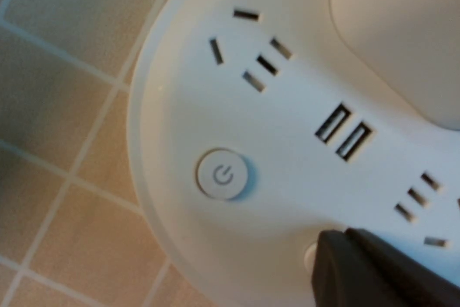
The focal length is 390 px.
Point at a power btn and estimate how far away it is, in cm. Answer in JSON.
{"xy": [222, 174], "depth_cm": 11.5}
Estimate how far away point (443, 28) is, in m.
0.080
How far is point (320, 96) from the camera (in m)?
0.117
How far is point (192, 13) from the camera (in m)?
0.113
